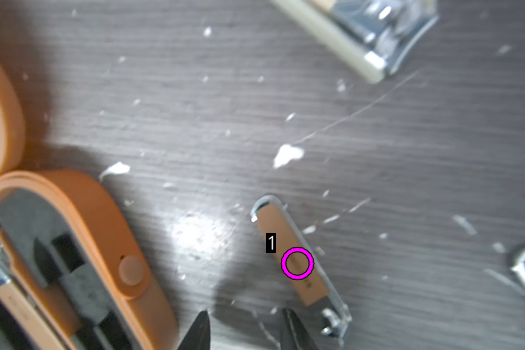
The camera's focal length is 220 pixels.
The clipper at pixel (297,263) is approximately 0.014 m in width.
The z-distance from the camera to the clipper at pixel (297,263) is 0.088 m.
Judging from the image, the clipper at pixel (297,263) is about 0.066 m long.
